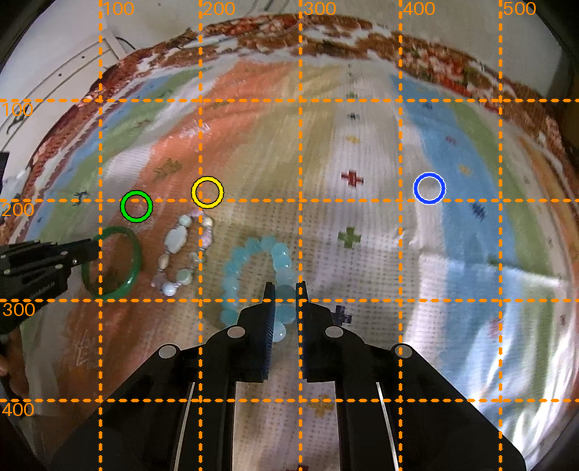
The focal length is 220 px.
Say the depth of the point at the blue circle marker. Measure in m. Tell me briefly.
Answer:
Roughly 0.173 m from the viewpoint.
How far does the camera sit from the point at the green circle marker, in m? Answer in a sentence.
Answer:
The camera is 0.186 m from the point at the green circle marker.
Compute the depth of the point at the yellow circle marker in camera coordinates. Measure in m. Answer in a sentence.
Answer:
The depth is 0.185 m.
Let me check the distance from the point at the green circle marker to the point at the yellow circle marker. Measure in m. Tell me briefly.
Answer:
~0.084 m
